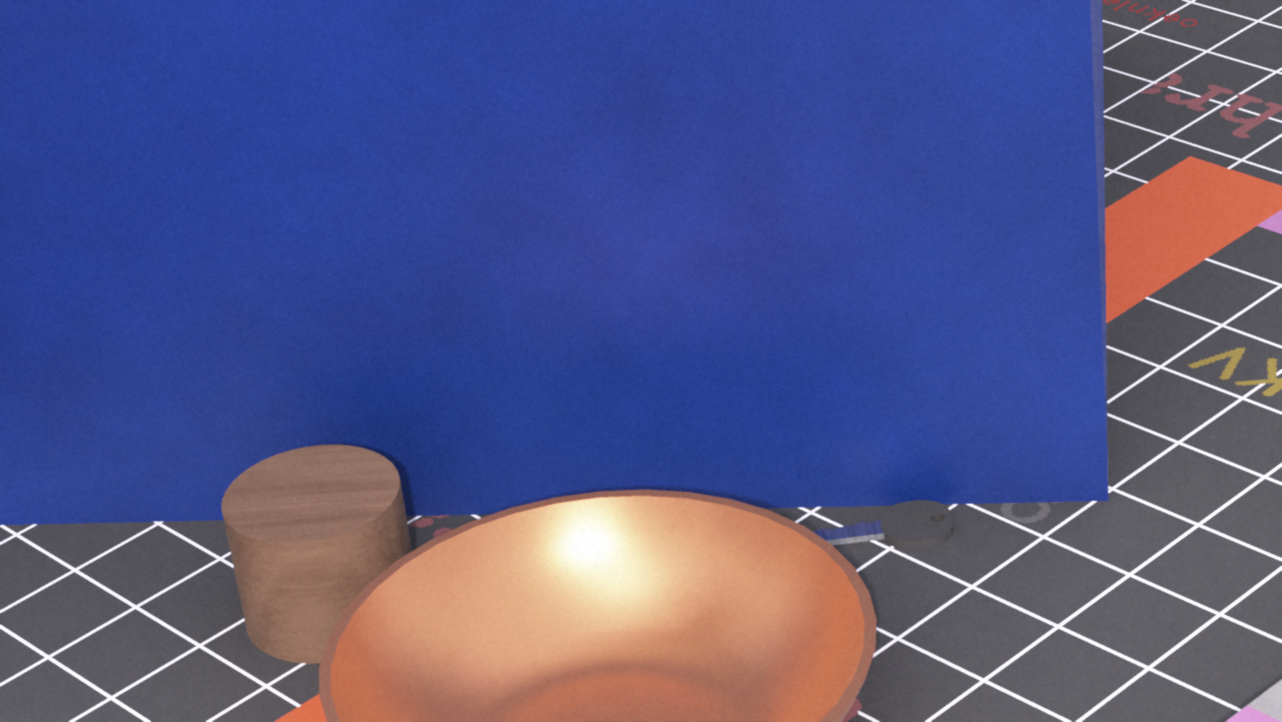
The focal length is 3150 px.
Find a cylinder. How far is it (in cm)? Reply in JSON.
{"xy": [310, 541], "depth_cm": 82.5}
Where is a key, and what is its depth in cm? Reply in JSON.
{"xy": [899, 527], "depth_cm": 86.6}
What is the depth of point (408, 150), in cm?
84.1
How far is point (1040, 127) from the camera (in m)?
0.815
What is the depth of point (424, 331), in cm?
87.0
